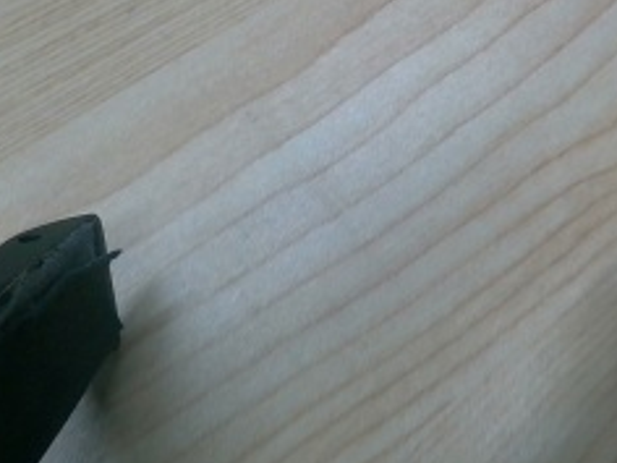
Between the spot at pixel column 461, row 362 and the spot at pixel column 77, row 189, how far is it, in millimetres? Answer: About 75 millimetres, straight-line.
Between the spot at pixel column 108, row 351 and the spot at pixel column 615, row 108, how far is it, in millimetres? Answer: About 104 millimetres, straight-line.
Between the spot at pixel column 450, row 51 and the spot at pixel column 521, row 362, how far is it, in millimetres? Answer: About 65 millimetres, straight-line.
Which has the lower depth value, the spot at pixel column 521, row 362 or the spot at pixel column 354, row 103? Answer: The spot at pixel column 521, row 362 is nearer.
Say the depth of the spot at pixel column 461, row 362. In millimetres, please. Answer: About 92 millimetres from the camera.
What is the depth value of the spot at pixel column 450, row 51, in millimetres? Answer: Around 116 millimetres.
